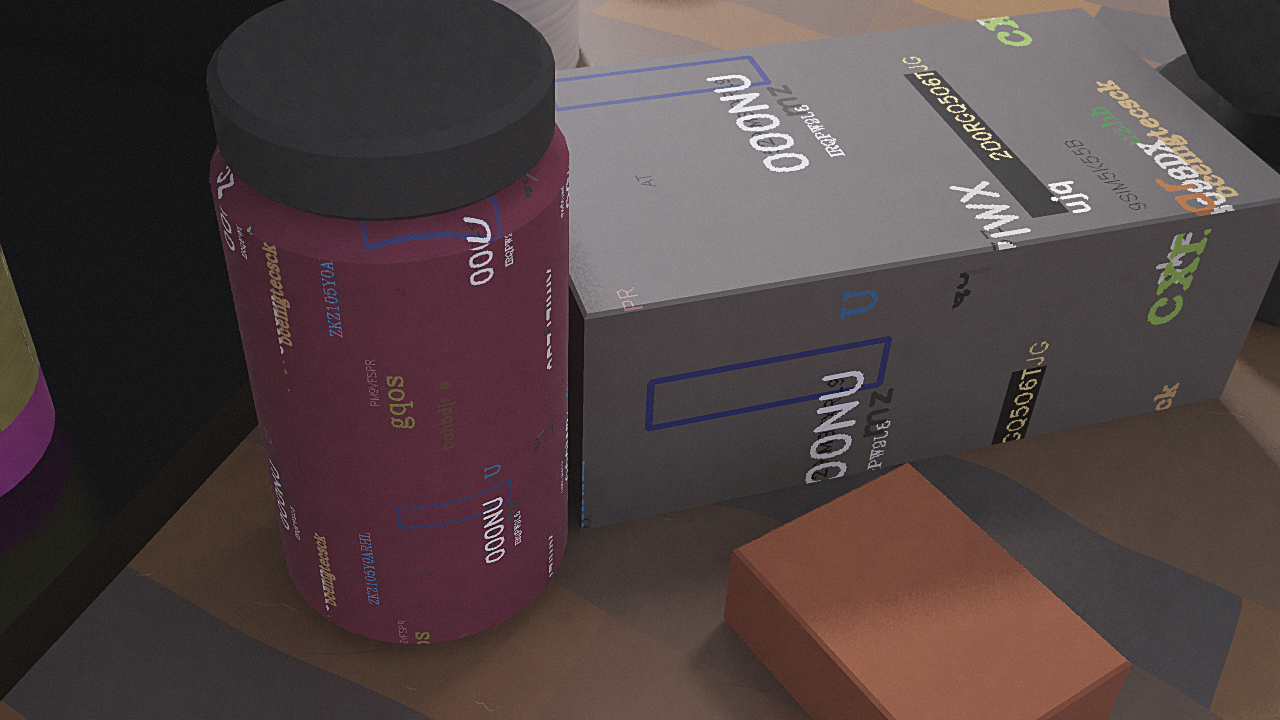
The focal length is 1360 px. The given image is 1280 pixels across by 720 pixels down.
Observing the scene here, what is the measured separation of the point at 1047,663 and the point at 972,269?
8.5 cm

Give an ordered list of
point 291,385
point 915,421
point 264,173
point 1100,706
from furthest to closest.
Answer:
point 915,421 > point 1100,706 > point 291,385 > point 264,173

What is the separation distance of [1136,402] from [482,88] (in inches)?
7.98

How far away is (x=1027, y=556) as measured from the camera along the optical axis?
0.309m

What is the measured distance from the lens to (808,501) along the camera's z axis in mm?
319

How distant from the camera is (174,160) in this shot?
0.391 meters

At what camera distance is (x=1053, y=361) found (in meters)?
0.321

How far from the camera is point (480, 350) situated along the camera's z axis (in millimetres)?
232

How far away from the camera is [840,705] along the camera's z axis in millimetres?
261

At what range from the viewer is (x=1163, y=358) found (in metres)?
0.333

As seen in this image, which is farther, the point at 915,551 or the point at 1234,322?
the point at 1234,322

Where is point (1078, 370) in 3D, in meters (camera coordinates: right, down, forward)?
(0.105, 0.003, 0.326)

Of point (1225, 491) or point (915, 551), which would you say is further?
point (1225, 491)

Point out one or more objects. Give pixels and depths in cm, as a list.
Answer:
- box [890, 254]: 28.7 cm

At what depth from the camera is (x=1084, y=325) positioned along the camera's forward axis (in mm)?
316

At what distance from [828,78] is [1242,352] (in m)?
0.136

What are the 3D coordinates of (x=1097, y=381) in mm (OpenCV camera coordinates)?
(111, 5, 331)

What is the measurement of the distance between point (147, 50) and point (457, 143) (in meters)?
0.250
